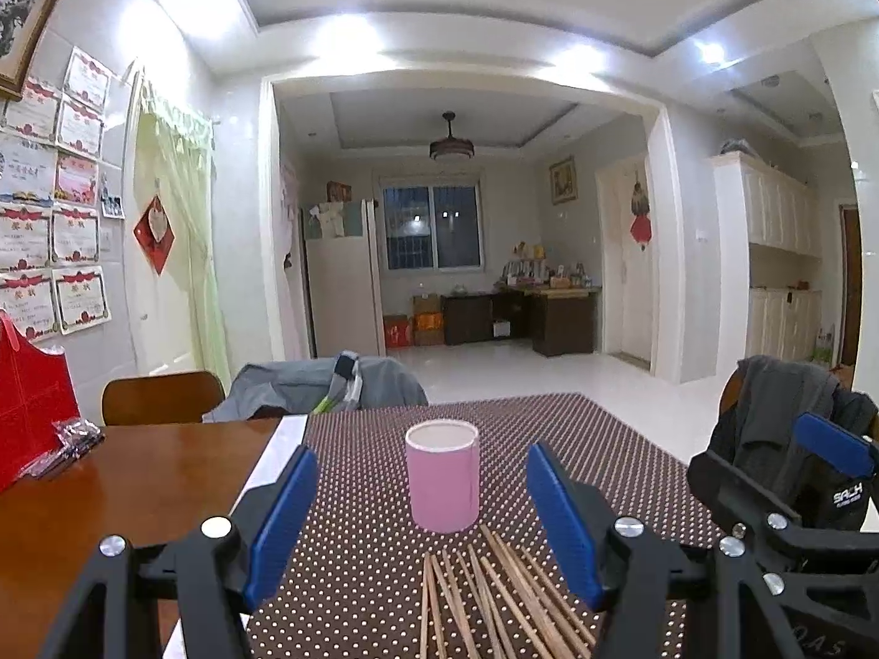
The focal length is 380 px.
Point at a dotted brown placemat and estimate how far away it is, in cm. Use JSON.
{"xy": [573, 435], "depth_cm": 60.4}
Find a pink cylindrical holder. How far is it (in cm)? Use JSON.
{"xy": [442, 476], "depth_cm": 37.4}
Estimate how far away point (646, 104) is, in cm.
221.5
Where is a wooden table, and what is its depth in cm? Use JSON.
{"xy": [106, 497], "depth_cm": 42.3}
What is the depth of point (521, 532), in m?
0.380
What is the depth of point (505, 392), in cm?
286.2
